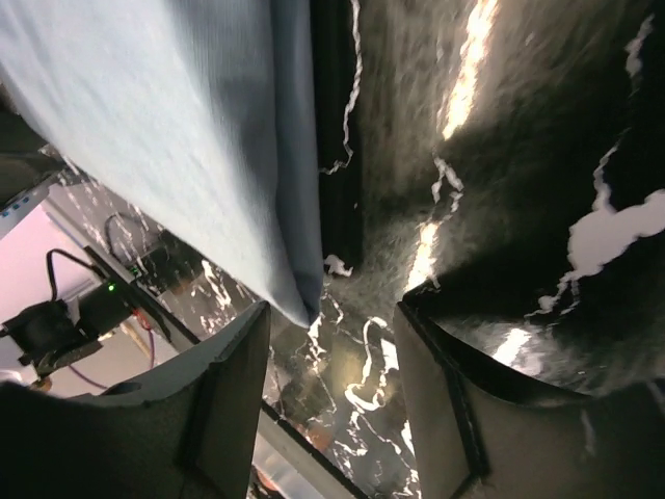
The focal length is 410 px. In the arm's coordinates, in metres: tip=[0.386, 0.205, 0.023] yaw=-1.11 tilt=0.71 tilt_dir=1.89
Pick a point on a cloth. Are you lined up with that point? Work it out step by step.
Cloth: at (188, 136)
Where the gripper would land if lowered vertically: (360, 280)
Offset right in the picture ≈ -0.043 m
Offset up in the picture ≈ 0.060 m
Picture right, in the arm's axes = (cos(yaw), sin(yaw)) = (cos(-1.11), sin(-1.11)) = (0.445, -0.896)
Picture up, in the arm's axes = (-sin(yaw), cos(yaw)) = (0.896, 0.445)
Move = offset right × picture right + offset up × picture up = -0.043 × (0.445, -0.896) + 0.060 × (0.896, 0.445) = (0.035, 0.065) m
Goal = tip + move = (0.386, 0.205) + (0.035, 0.065) = (0.421, 0.270) m
Distance to move = √(0.035² + 0.065²) = 0.074 m
Lined up (within 0.02 m)? 0.074 ≥ 0.02, so no
